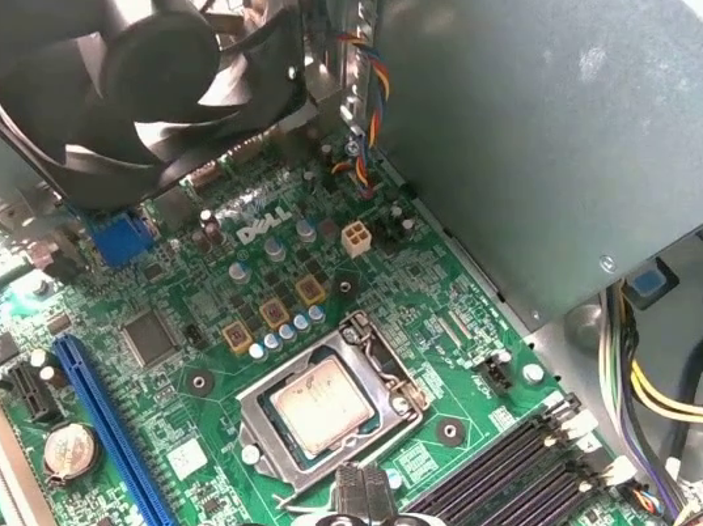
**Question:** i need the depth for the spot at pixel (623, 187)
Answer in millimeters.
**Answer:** around 144 mm

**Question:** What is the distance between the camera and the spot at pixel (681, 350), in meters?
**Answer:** around 0.237 m

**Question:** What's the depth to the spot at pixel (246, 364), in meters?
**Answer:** around 0.215 m

